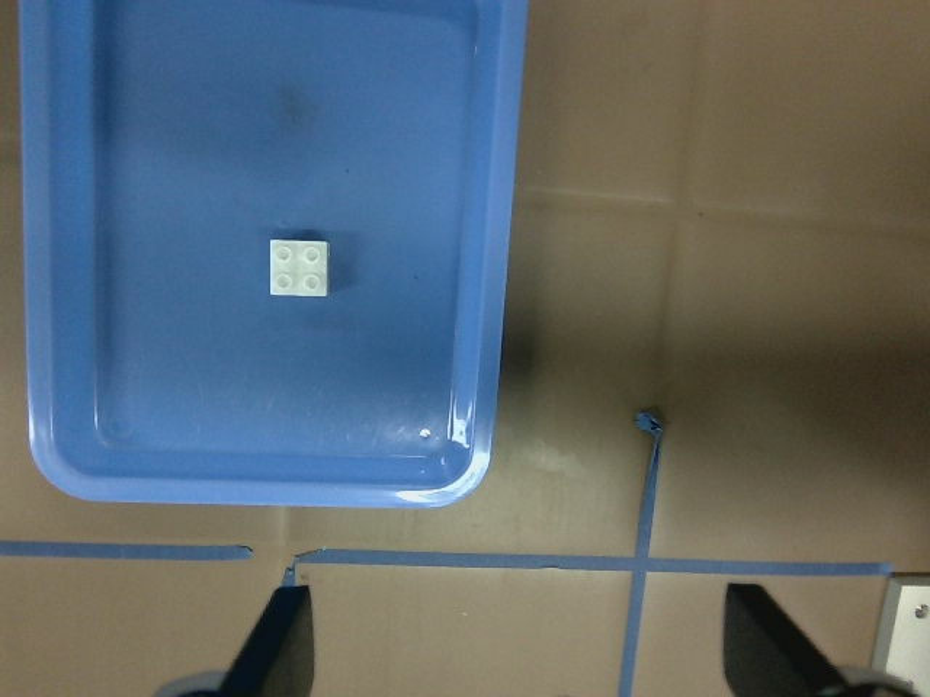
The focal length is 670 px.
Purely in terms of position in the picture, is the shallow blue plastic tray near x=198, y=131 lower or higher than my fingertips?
higher

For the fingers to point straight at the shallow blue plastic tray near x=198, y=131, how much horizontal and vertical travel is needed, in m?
left: 0.172 m, up: 0.158 m

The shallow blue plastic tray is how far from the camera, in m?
approx. 0.392 m

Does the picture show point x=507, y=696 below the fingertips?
yes

